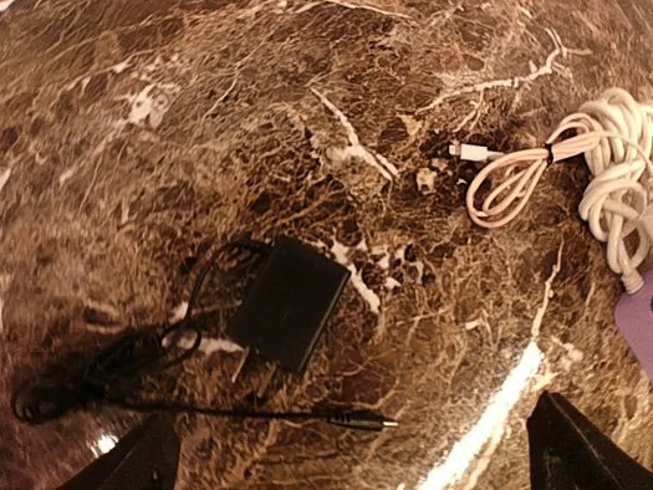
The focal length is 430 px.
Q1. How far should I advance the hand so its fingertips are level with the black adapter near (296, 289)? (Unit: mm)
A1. ~80 mm

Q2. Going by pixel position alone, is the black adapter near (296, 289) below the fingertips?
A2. no

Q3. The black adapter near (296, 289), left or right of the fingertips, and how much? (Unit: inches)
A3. 0.6 in left

